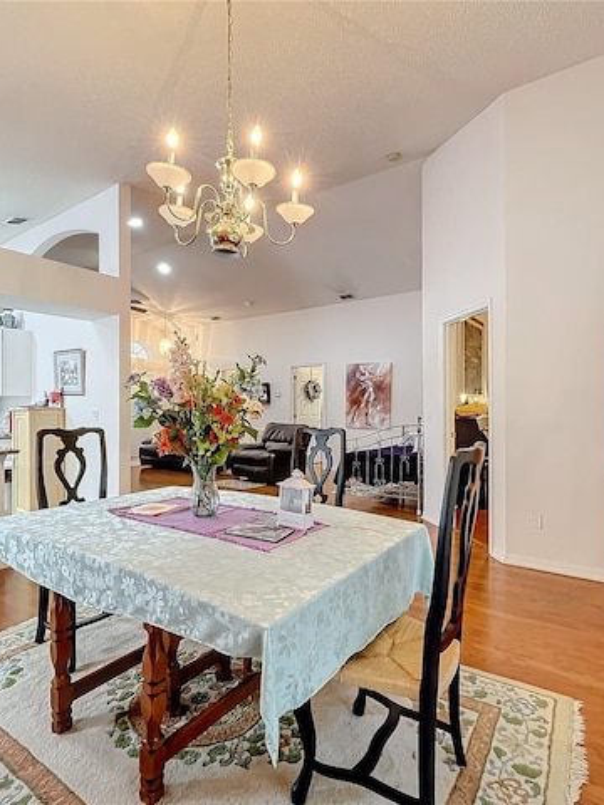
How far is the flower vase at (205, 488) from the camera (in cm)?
207.0
